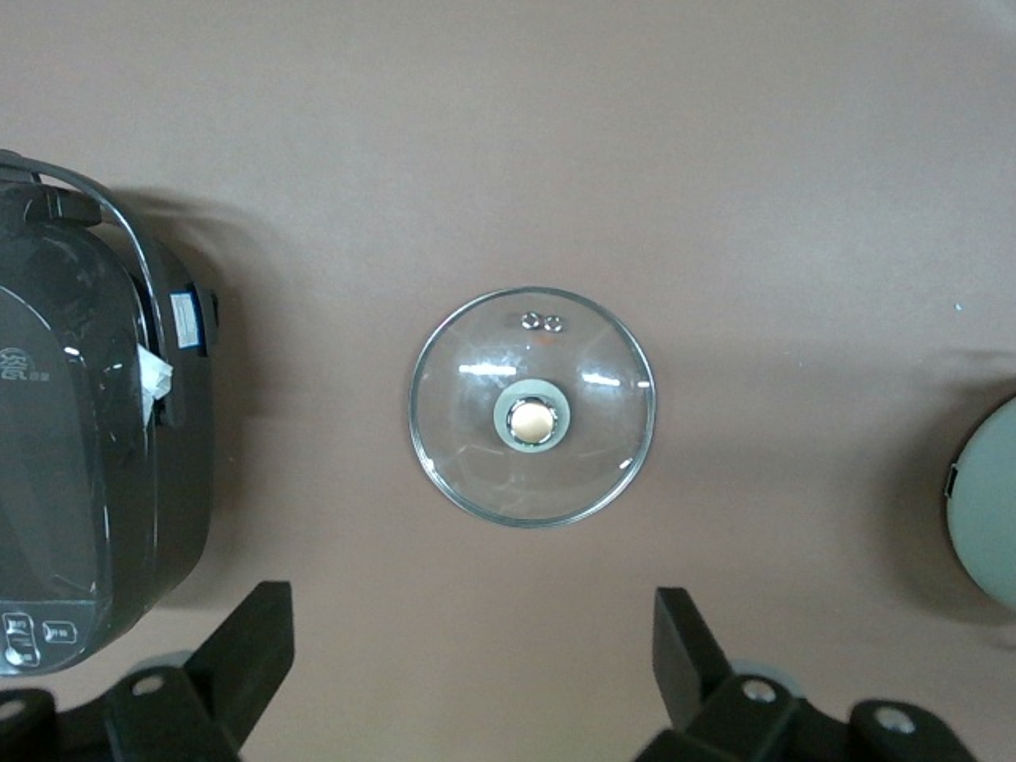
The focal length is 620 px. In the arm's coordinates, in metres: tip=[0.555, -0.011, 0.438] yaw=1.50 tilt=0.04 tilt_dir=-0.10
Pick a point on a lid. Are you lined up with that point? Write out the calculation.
Lid: pixel (534, 392)
Spot straight below the gripper: (503, 396)
Offset right in the picture ≈ 0.029 m
Offset up in the picture ≈ 0.004 m
Picture right, in the arm's axes = (cos(yaw), sin(yaw)) = (cos(1.50), sin(1.50)) = (0.071, 0.997)
Picture up, in the arm's axes = (-sin(yaw), cos(yaw)) = (-0.997, 0.071)
Move = offset right * picture right + offset up * picture up = 0.029 * (0.071, 0.997) + 0.004 * (-0.997, 0.071) = (-0.002, 0.029) m
New position = tip + move = (0.555, -0.011) + (-0.002, 0.029) = (0.553, 0.018) m
Distance to move = sqrt((-0.002)^2 + 0.029^2) = 0.029 m
Lined up (within 0.02 m)? 0.029 >= 0.02, so no
